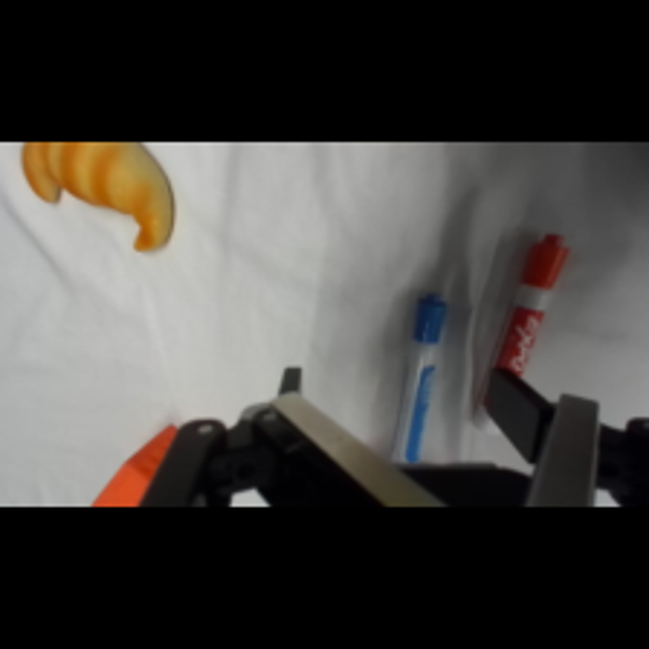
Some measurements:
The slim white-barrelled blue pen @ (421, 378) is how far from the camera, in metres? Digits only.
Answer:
0.224
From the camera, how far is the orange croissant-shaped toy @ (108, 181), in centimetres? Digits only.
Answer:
21.1
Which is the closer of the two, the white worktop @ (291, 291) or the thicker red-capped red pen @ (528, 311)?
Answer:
thicker red-capped red pen
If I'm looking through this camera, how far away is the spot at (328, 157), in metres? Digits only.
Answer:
0.209
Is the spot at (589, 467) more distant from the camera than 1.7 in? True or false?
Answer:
true
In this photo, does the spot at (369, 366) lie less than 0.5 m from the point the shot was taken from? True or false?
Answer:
true
